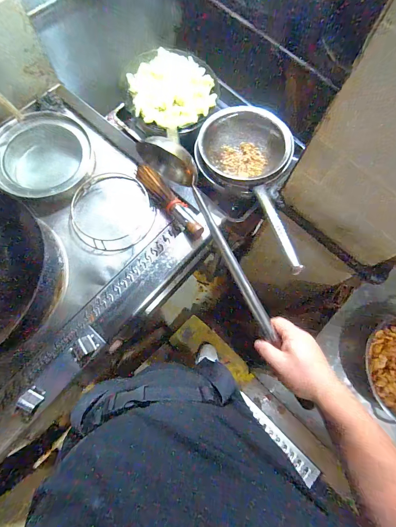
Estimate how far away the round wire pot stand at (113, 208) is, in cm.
84.6
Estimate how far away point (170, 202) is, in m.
0.786
